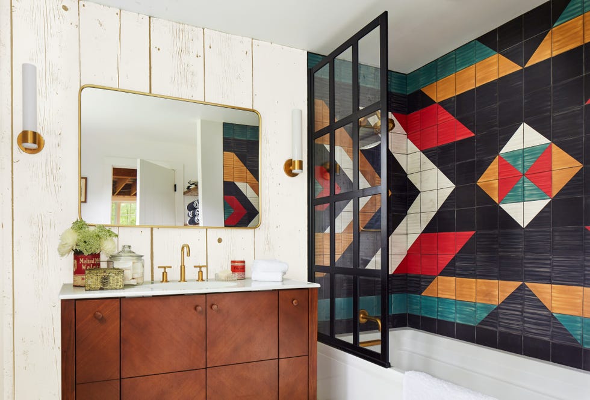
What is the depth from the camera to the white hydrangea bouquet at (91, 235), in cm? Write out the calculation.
Edge pixels: (59, 238), (117, 237)
Physical span parallel to the image plane: about 25.8 cm
Apparent span = sqrt((117 - 59)^2 + (238 - 237)^2) = 58 px
Focal length: about 420 px
Distance = focal length * physical span / apparent span = 420 * 25.8 / 58 = 186.8 cm
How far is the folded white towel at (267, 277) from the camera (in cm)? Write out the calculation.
Edge pixels: (251, 276), (283, 277)
Physical span parallel to the image plane: about 16.6 cm
Apparent span = sqrt((283 - 251)^2 + (277 - 276)^2) = 32 px
Distance = focal length * physical span / apparent span = 420 * 16.6 / 32 = 217.9 cm
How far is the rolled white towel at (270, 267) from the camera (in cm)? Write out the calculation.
Edge pixels: (252, 264), (288, 267)
Physical span parallel to the image plane: about 18.7 cm
Apparent span = sqrt((288 - 252)^2 + (267 - 264)^2) = 36 px
Distance = focal length * physical span / apparent span = 420 * 18.7 / 36 = 218.2 cm
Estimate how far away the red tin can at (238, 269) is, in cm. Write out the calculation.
Edge pixels: (238, 260), (238, 279)
Physical span parallel to the image plane: about 10.9 cm
Apparent span = 279 - 260 = 19 px
Distance = focal length * physical span / apparent span = 420 * 10.9 / 19 = 240.9 cm
